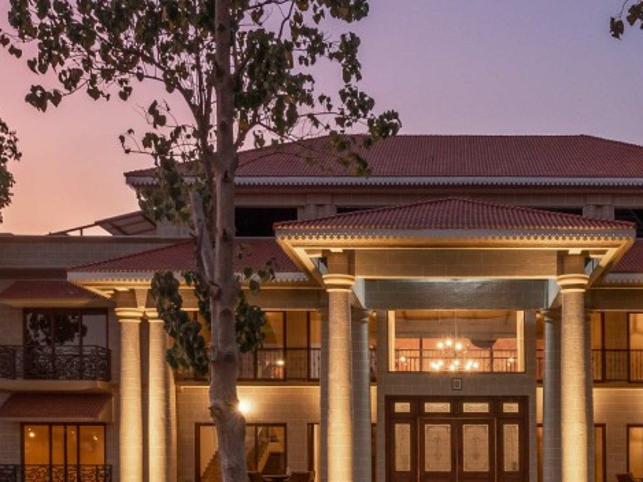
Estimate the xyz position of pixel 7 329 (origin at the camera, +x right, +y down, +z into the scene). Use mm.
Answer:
(-8858, 2665, 26208)

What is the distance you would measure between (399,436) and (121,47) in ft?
49.1

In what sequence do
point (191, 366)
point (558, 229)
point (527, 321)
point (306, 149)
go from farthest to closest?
point (527, 321)
point (558, 229)
point (306, 149)
point (191, 366)

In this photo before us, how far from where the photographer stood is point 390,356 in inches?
888

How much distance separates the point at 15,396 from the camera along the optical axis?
84.3 ft

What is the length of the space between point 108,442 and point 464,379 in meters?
10.6

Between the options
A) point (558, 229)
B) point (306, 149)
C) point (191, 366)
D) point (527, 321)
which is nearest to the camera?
point (191, 366)

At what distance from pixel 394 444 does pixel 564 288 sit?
22.9 feet

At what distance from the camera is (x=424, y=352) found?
74.1 ft

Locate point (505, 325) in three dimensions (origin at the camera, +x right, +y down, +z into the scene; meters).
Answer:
(4.88, 2.23, 22.33)

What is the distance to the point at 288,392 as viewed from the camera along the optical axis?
24.7m

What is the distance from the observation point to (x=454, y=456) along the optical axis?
21504 mm

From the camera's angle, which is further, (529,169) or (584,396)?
(529,169)

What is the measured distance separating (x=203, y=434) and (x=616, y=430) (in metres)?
11.9

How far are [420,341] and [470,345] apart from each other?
1.36 meters

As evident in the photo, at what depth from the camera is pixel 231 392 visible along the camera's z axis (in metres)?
8.47

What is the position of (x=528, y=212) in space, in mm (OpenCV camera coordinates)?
(4575, -618, 18732)

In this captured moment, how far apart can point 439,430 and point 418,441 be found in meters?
0.61

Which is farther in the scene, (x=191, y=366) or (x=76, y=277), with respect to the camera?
(x=76, y=277)

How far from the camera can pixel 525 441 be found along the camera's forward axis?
836 inches

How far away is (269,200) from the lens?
25.8 m

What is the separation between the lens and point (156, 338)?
883 inches

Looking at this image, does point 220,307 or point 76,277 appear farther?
point 76,277
